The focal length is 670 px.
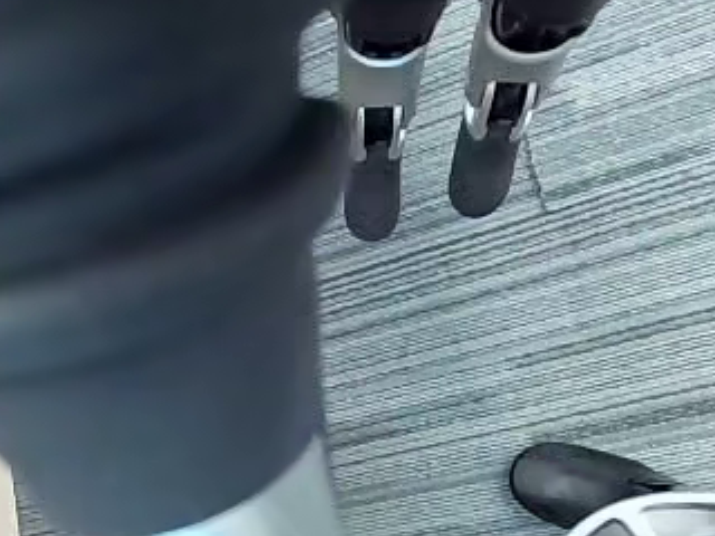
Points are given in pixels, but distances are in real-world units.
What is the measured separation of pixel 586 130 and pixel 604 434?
0.863 ft

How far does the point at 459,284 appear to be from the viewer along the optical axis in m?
0.635

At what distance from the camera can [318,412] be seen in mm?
64

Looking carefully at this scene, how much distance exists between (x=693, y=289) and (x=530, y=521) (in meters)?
0.231

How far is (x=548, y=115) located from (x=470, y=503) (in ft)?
1.150

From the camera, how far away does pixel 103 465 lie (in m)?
0.053

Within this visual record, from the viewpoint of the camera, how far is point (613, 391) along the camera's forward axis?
0.586 metres

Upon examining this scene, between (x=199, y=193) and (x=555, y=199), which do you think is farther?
(x=555, y=199)

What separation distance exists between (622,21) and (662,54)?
0.152 ft

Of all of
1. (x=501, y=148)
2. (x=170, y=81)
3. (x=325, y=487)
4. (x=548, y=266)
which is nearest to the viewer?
(x=170, y=81)

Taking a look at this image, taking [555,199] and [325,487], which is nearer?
[325,487]

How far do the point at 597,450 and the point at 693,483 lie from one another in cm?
7.4

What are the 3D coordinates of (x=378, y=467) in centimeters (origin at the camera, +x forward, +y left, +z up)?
(60.7, -2.0, -18.2)

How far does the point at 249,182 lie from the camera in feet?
0.168

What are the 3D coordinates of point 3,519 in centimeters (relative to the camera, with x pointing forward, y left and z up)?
(65.5, 37.6, -26.4)

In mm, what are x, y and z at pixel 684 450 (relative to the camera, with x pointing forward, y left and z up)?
(563, -260, -147)

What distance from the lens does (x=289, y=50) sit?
0.174 ft

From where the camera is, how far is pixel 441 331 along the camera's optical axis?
0.627m

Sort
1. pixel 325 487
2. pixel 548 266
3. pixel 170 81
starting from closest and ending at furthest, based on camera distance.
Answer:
pixel 170 81 → pixel 325 487 → pixel 548 266

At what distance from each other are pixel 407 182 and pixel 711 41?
0.266 metres

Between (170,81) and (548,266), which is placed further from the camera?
(548,266)

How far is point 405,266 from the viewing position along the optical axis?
649 mm

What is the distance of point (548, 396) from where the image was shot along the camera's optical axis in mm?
595
